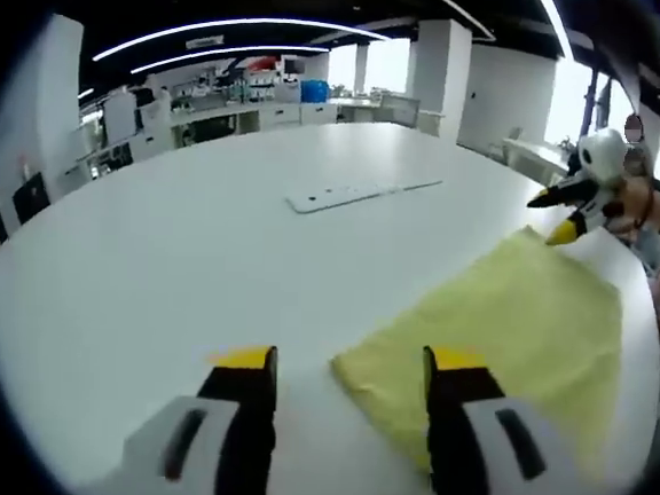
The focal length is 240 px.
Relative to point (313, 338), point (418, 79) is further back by 3.3m.
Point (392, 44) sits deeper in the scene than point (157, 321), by 4.1m.
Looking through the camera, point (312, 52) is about 5.4m away.
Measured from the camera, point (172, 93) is 4.0m away.
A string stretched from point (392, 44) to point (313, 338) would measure 6.7m.
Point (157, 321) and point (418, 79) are 5.0m apart.
